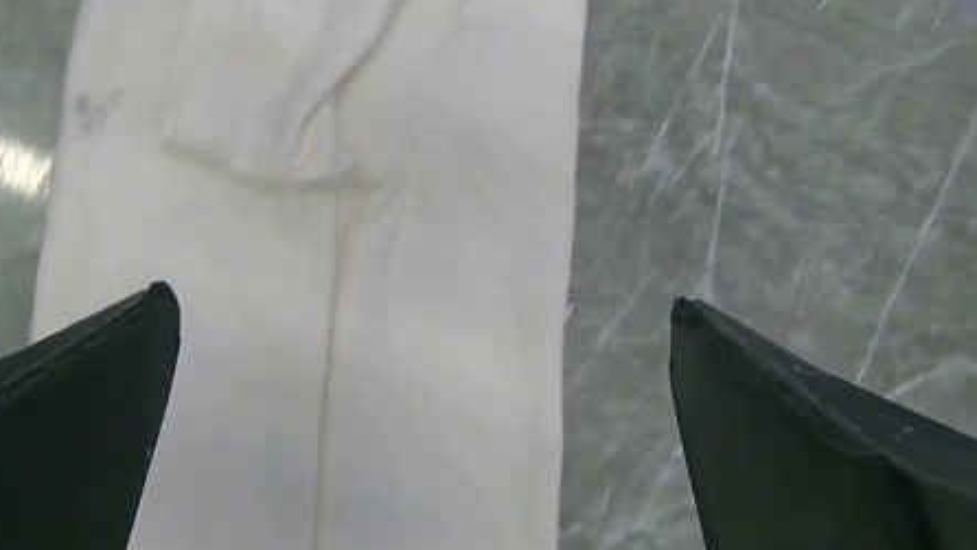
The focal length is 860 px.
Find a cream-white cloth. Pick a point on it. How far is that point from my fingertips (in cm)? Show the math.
Where the fingertips would meet: pixel (420, 313), depth ≈ 14.9 cm
Cream-white cloth: pixel (318, 101), depth ≈ 38.7 cm
Ahead = object depth - fingertip depth = 38.7 - 14.9 = 23.8 cm
Right of the fingertips ≈ -5.5 cm
Down from the fingertips ≈ -6.7 cm
Distance = √(ahead² + right² + down²) = √(23.8² + (-5.5)² + (-6.7)²) = 25.3 cm
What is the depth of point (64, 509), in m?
0.11
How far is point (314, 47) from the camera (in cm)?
38.7
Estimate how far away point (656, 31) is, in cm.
46.8
